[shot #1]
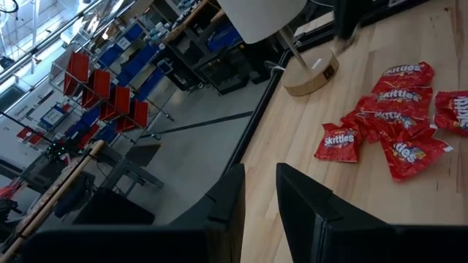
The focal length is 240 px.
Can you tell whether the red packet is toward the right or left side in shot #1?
right
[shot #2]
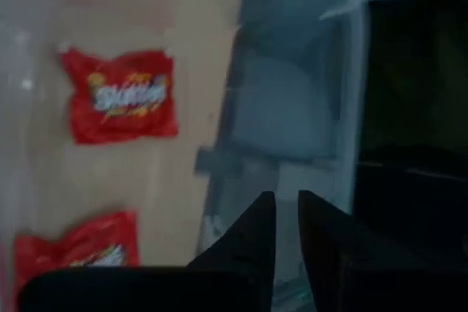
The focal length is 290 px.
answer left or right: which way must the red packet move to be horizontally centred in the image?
right
